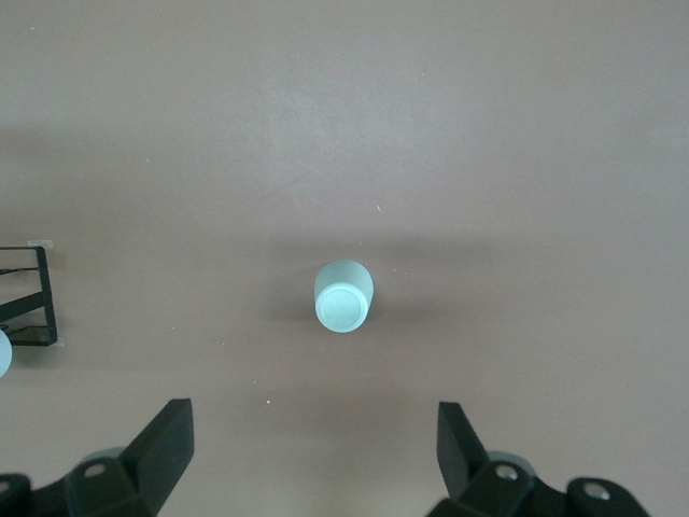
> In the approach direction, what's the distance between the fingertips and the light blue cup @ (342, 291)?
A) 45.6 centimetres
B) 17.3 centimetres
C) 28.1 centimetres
C
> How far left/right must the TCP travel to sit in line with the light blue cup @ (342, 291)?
0.9 centimetres right
